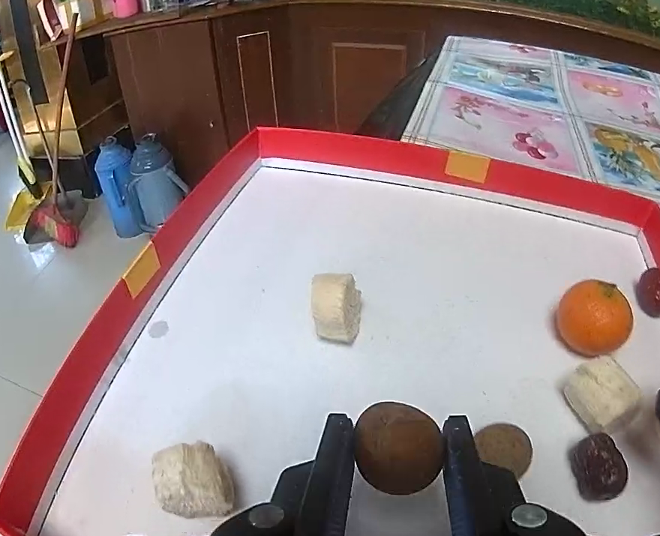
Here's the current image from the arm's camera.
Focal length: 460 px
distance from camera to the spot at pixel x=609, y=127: 39.8 cm.
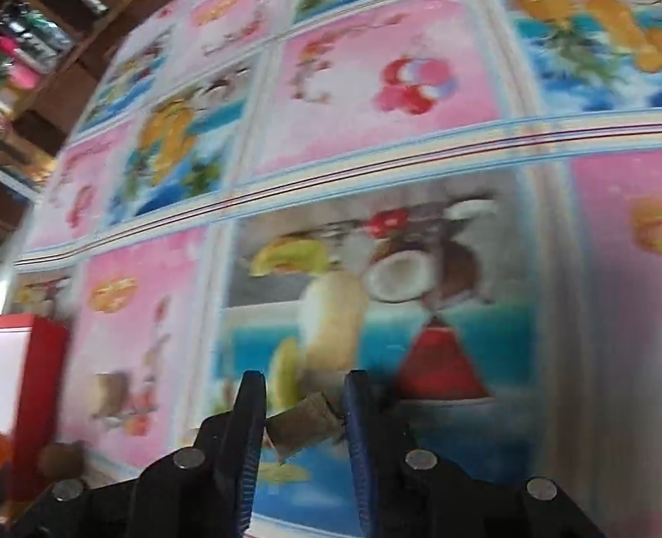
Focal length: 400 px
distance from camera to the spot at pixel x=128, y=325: 20.2 cm.
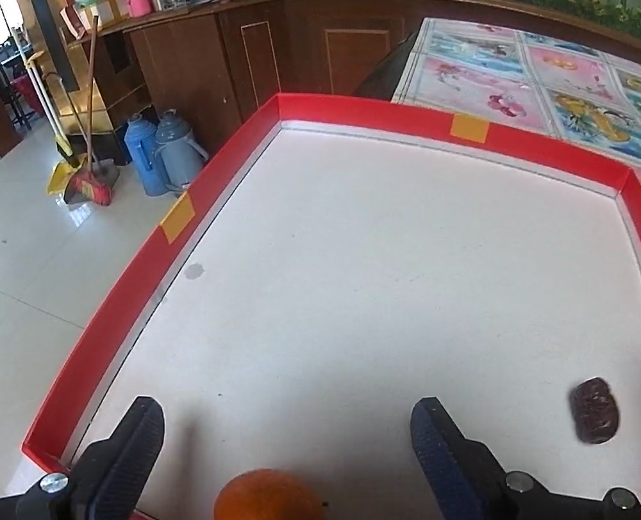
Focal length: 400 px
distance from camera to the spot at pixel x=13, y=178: 211.4 cm.
